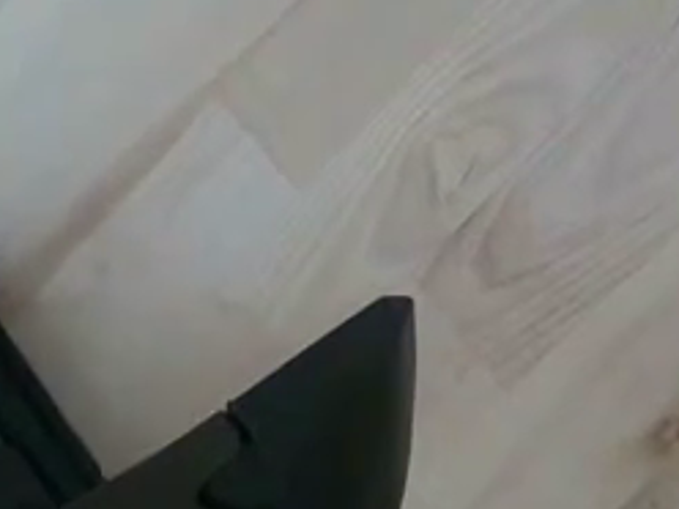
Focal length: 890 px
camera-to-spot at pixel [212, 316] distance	31.3 cm
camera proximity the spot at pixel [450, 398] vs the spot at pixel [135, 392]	the spot at pixel [450, 398]
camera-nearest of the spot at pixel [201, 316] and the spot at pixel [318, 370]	the spot at pixel [318, 370]
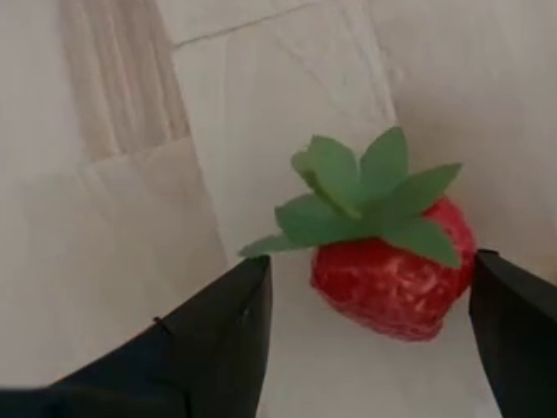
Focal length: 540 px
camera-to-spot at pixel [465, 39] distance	11.2 cm
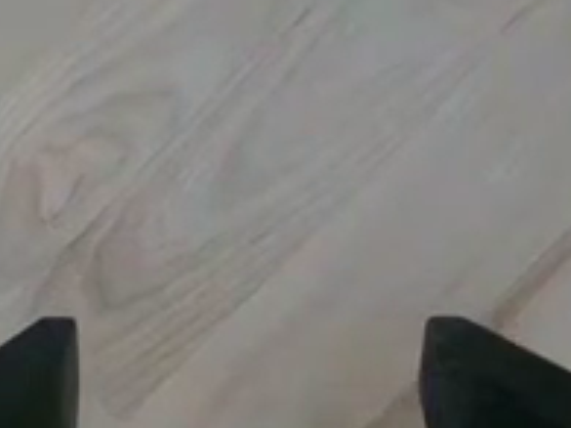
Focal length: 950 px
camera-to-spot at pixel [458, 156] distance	26.3 cm
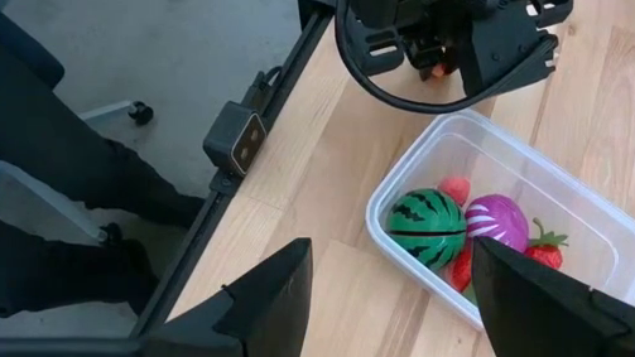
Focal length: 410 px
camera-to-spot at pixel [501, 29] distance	26.1 cm
